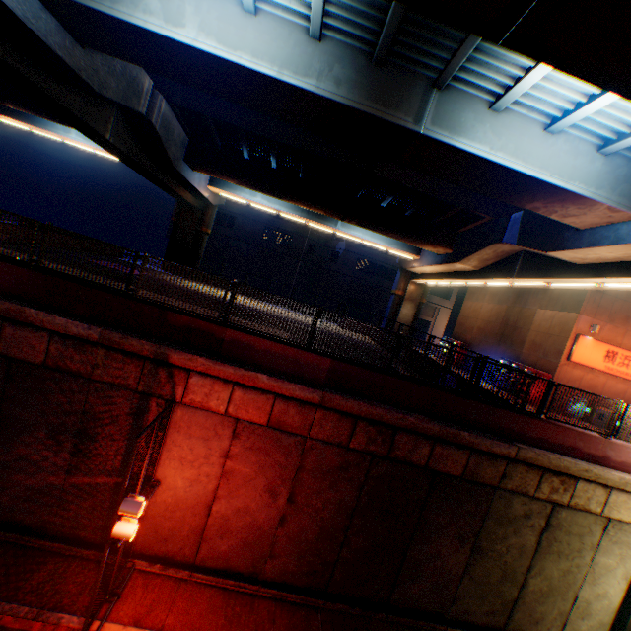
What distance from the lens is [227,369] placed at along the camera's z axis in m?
8.43

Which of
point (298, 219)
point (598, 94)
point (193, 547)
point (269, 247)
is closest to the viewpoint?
point (598, 94)

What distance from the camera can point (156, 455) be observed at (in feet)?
27.5

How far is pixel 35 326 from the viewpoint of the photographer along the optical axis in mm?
8125

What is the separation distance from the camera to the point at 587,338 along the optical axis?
17.9 meters

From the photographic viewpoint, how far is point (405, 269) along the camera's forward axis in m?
30.8

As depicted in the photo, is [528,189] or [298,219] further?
[298,219]

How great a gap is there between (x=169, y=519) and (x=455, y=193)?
18575mm

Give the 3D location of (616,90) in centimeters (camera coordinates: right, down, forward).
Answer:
(538, -402, 563)

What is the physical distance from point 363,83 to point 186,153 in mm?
14026

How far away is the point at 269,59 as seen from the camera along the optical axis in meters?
8.31

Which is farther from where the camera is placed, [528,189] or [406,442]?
[528,189]

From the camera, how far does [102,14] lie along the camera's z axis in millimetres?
8008

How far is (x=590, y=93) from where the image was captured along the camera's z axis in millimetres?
7758

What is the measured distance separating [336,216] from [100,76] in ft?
44.4

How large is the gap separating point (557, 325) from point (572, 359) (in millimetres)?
2105

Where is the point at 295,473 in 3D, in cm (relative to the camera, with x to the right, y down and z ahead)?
(-58, 457, 912)

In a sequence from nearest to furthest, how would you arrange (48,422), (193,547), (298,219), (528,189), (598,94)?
(598,94) < (48,422) < (193,547) < (528,189) < (298,219)

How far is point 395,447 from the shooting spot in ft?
30.2

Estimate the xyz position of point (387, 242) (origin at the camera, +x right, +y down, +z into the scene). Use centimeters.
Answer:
(589, -597, 2564)

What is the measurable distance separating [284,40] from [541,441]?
1364 cm

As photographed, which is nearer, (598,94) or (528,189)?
(598,94)

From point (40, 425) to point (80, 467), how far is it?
154cm
